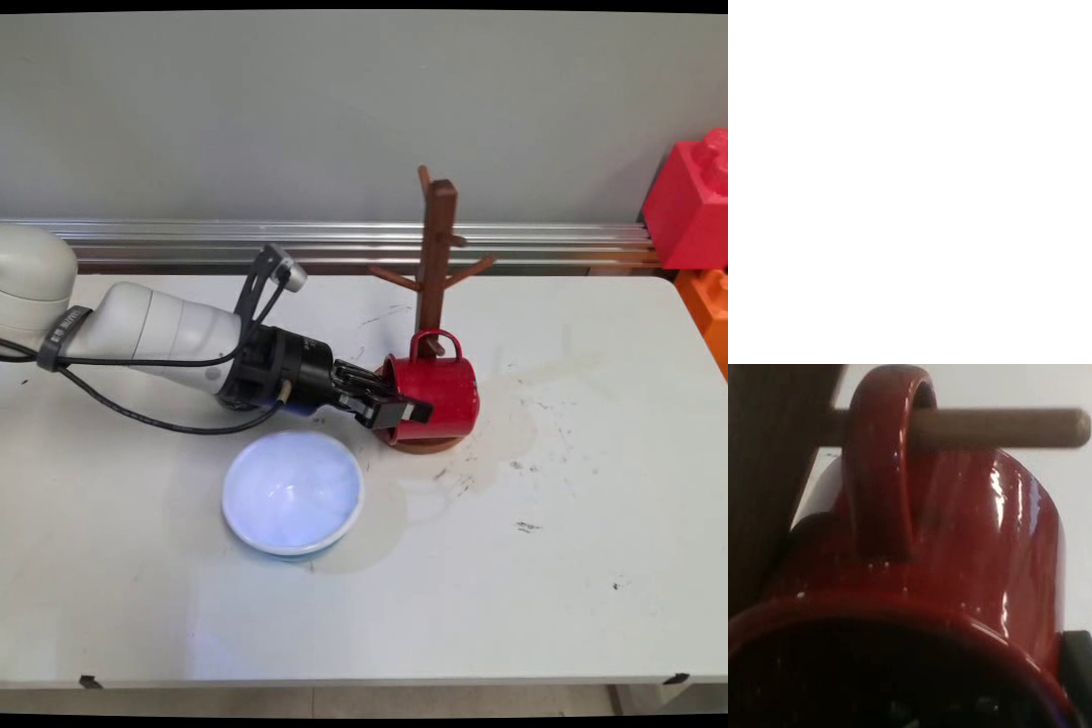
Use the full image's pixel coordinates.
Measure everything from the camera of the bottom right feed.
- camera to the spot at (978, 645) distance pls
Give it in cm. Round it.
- around 14cm
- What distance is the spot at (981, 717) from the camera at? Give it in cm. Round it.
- around 13cm
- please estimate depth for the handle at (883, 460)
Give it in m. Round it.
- around 0.14m
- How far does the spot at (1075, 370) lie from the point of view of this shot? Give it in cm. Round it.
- around 57cm
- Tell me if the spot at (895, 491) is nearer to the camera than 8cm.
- no
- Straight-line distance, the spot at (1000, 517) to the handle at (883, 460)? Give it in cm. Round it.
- around 4cm
